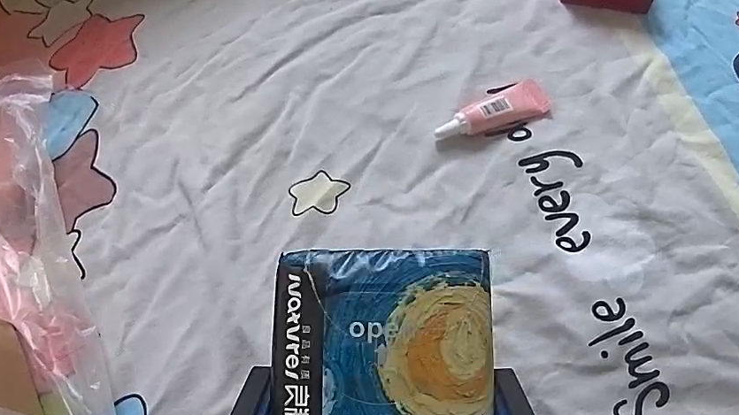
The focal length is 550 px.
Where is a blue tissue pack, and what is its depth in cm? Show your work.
Position in the image: (384, 364)
Edge pixels: (272, 403), (493, 403)
Span in pixels = 493 − 272 = 221 px
Real span ≈ 4.3 cm
Depth = focal length × real span / span in pixels = 550 × 4.3 / 221 = 10.7 cm
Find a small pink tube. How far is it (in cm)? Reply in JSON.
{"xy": [522, 100], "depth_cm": 31.0}
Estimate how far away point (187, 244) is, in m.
0.295
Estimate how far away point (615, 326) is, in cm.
26.3
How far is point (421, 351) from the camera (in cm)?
10.4
